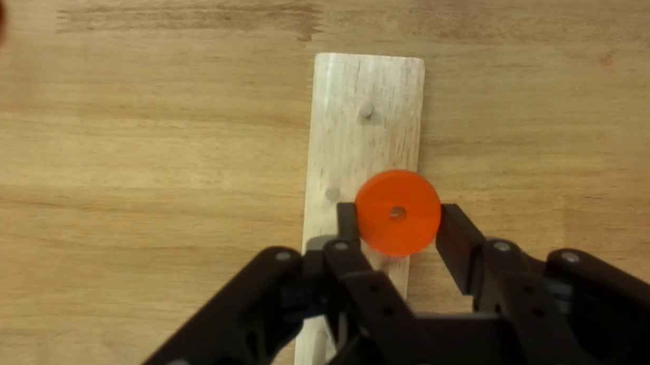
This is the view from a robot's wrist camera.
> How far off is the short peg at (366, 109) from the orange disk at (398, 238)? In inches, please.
around 2.6 inches
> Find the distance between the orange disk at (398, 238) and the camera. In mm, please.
around 162 millimetres
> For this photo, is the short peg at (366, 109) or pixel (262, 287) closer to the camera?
pixel (262, 287)
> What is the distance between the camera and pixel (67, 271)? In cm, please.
around 20.5 centimetres
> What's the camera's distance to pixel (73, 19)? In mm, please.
around 200 millimetres
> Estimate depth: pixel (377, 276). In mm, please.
around 102 millimetres
